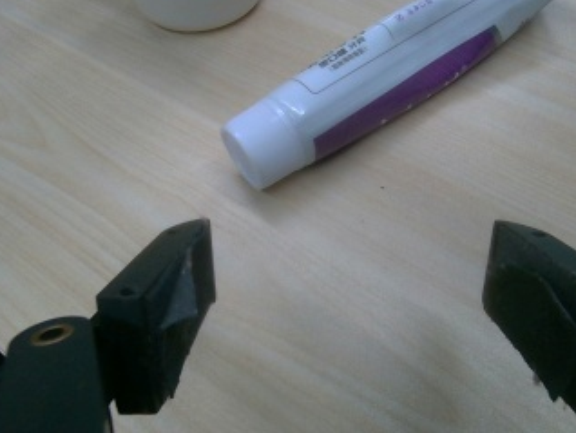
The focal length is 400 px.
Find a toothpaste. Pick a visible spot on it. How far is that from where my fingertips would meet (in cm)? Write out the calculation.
Where the fingertips would meet: at (343, 238), depth ≈ 11.2 cm
Toothpaste: at (383, 80), depth ≈ 15.0 cm
Ahead = object depth - fingertip depth = 15.0 - 11.2 = 3.8 cm
Right of the fingertips ≈ 1.8 cm
Down from the fingertips ≈ -5.8 cm
Distance = sqrt(ahead^2 + right^2 + down^2) = sqrt(3.8^2 + 1.8^2 + (-5.8)^2) = 7.2 cm
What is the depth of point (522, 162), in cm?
15.7
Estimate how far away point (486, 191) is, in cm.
15.1
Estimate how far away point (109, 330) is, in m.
0.064
